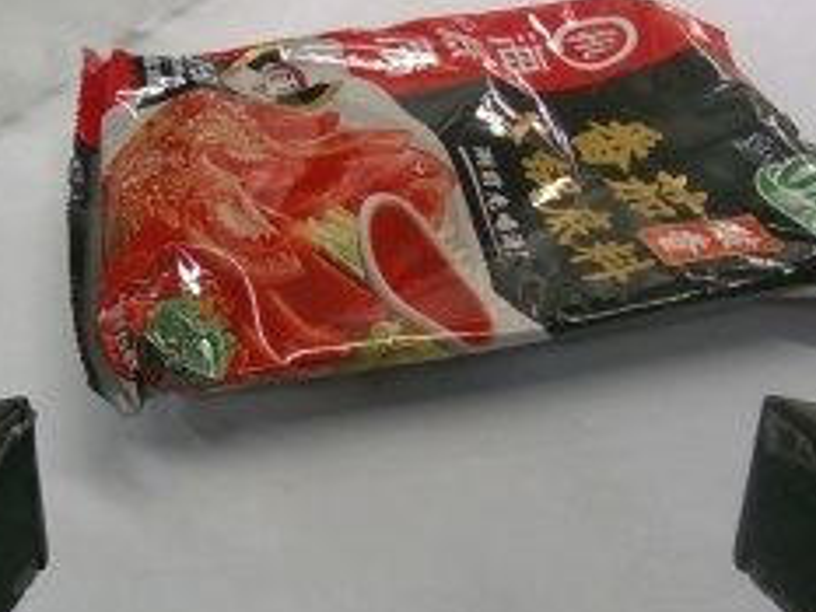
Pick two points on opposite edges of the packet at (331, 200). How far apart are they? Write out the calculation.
Real size ≈ 20.5 cm
Edges: (70, 236), (799, 137)
Size in the image = √((799 - 70)² + (236 - 137)²) = 736 px
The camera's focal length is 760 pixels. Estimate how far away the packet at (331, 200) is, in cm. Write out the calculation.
Distance = focal length × real size / size in the image = 760 × 20.5 / 736 = 21.2 cm
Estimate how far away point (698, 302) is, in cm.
18.8
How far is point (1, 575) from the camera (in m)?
0.082
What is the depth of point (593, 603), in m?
0.161
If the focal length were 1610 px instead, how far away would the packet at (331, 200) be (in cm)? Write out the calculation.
Distance = focal length × real size / size in the image = 1610 × 20.5 / 736 = 44.8 cm
